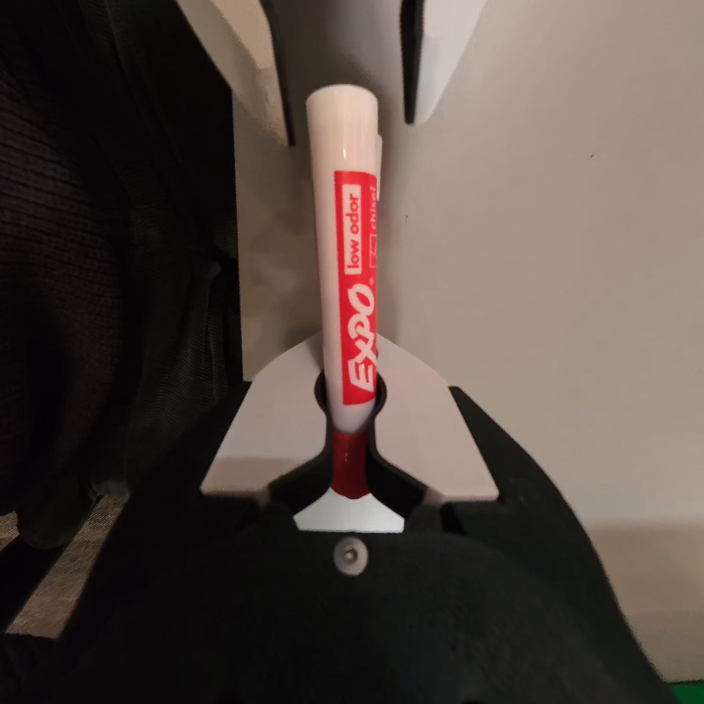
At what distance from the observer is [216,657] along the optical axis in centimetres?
4.0

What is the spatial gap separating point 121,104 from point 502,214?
0.24 metres

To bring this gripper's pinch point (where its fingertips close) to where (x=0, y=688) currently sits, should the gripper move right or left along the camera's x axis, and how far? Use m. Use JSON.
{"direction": "left", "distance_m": 0.158}

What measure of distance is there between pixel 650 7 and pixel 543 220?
9.2 centimetres

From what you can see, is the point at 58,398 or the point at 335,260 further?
the point at 58,398

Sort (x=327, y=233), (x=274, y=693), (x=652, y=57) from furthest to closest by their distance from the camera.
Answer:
(x=652, y=57), (x=327, y=233), (x=274, y=693)

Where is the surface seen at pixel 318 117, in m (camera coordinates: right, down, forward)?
(-0.008, -0.057, 0.072)

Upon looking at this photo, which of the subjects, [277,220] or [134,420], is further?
[134,420]

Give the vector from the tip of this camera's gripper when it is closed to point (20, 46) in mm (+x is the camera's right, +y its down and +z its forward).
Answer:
(-167, -148, 4)

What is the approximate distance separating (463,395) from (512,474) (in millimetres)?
28

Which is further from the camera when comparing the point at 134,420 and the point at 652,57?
the point at 134,420

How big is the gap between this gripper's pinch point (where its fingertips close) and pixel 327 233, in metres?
0.07

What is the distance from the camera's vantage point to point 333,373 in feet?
0.30

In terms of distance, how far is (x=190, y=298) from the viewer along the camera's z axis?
22.4 cm

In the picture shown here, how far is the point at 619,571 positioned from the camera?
0.638 feet

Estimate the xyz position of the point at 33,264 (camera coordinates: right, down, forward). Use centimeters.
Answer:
(-15.4, -4.2, 14.3)

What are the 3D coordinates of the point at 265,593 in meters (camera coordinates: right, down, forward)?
(-0.013, 0.037, 0.046)

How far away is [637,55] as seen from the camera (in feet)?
0.43

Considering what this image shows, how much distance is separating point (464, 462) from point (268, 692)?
5.4 centimetres

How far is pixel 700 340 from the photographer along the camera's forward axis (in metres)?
0.16

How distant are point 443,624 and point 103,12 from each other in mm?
315

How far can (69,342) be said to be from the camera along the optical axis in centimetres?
16.8

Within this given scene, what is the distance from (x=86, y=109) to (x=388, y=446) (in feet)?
0.84

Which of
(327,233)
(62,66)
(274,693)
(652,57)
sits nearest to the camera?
(274,693)

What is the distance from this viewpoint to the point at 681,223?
147 millimetres

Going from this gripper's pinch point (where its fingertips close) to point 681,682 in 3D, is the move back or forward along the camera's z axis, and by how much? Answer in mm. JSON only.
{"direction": "forward", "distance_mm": 72}

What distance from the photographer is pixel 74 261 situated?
5.91 inches
